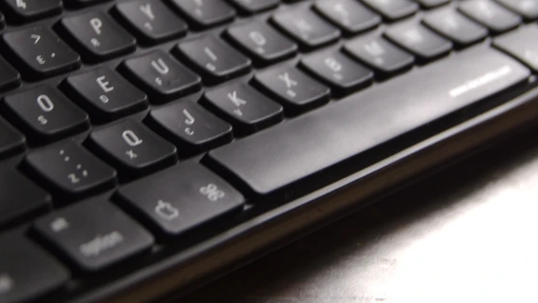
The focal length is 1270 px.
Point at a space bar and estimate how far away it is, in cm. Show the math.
Location: (366, 120)
Edge pixels: (226, 171), (517, 63)
Size in pixels = √((517 − 226)² + (171 − 63)²) = 310 px
Physical size ≈ 9.4 cm
Distance from the camera = focal length × physical size / size in pixels = 1270 × 9.4 / 310 = 38.5 cm
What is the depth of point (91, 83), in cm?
36.4
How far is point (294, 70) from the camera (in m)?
0.394
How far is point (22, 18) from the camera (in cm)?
37.4
